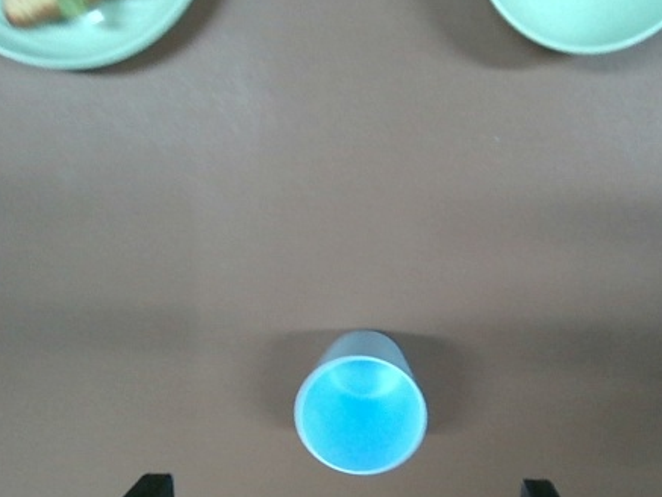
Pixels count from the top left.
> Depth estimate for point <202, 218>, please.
0.420 meters
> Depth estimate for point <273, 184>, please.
0.410 meters
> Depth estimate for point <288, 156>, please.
0.406 meters
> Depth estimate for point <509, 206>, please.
0.397 meters
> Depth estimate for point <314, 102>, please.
0.398 meters
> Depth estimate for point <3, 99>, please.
0.418 meters
